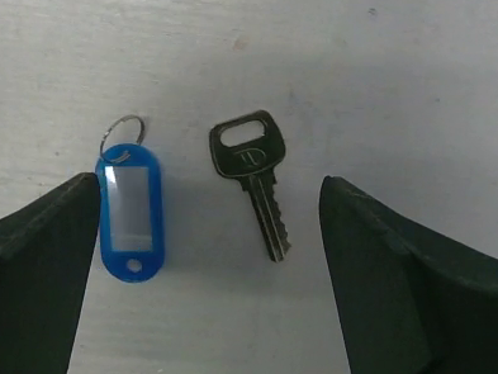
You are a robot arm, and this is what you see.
Input: Should the robot shift its gripper right or left to make more space between the gripper and the thin silver-grey key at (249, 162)?
Output: Left
Input: I'm trying to figure out the layout here. Is the blue tag on the left or the right of the thin silver-grey key in the photo?
Output: Left
Input: On screen, is the thin silver-grey key positioned down or up compared with the blue tag?
Output: Up
